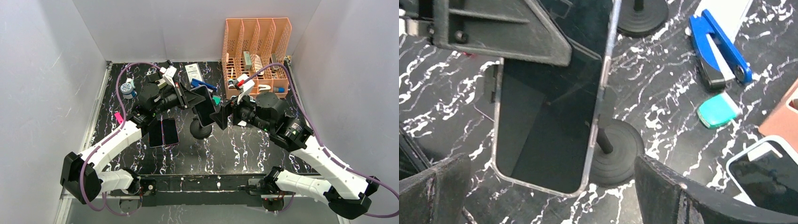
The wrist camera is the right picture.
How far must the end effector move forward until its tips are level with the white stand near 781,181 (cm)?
7.5
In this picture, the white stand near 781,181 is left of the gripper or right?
right
